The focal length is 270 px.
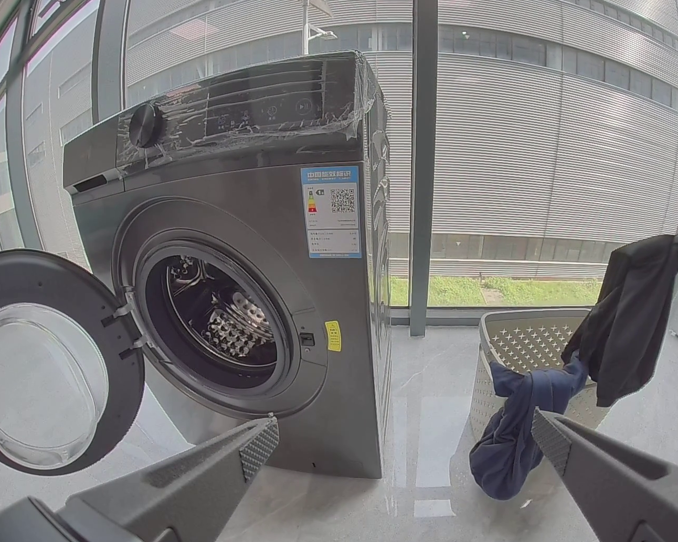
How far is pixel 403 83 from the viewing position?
82.4 cm

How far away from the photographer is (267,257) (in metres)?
0.37

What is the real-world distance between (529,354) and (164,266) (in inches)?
35.97

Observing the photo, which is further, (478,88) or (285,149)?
(478,88)

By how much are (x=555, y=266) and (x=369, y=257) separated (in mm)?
1152

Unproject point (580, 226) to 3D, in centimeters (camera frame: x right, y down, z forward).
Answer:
(104.4, -21.7, 89.5)

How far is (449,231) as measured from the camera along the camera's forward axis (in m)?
1.06

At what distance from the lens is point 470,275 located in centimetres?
111.5

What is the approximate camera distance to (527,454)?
1.212 feet

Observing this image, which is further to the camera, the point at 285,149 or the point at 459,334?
the point at 459,334

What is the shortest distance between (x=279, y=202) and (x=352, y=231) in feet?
0.31

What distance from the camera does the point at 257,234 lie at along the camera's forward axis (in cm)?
35.6

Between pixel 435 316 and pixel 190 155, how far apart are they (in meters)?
1.07

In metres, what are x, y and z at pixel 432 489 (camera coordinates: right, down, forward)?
(0.205, 0.542, 0.523)

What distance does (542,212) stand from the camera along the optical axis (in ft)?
3.03

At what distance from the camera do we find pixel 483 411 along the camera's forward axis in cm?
56.9

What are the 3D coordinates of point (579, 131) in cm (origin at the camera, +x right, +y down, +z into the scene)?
(92.0, -58.8, 74.9)

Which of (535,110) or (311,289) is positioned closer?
(311,289)

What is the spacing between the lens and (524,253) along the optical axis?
1.02m

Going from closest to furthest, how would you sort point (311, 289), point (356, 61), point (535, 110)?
point (356, 61), point (311, 289), point (535, 110)

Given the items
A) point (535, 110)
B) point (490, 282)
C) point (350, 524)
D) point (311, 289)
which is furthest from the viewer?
point (490, 282)

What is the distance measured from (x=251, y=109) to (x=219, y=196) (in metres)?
0.12

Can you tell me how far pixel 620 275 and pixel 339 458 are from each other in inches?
26.64
